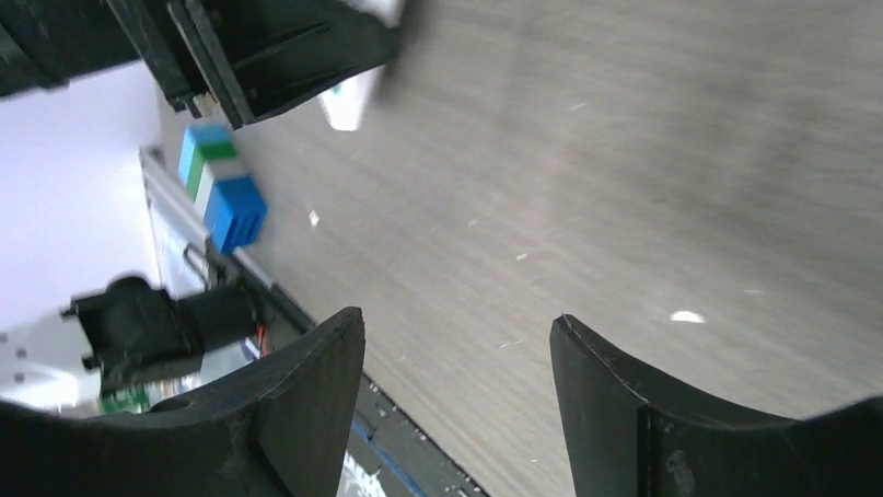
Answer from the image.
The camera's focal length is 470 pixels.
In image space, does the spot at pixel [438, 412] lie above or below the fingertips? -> below
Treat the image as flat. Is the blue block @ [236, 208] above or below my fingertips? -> above
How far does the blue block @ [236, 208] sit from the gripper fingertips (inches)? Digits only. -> 12.9
